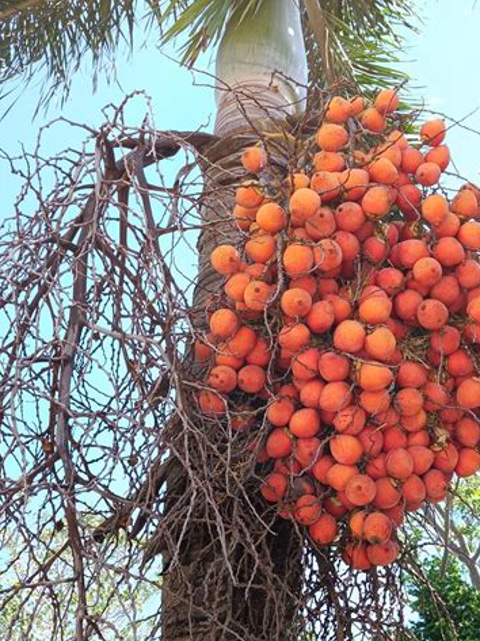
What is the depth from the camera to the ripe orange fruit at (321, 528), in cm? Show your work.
Opposite edges: (335, 518), (313, 542)
Physical span across the line of sight ~ 5.9 cm
Apparent span = sqrt((335 - 313)**2 + (542 - 518)**2) = 33 px
Focal length ~ 900 px
Depth = focal length * physical span / apparent span = 900 * 5.9 / 33 = 160.9 cm
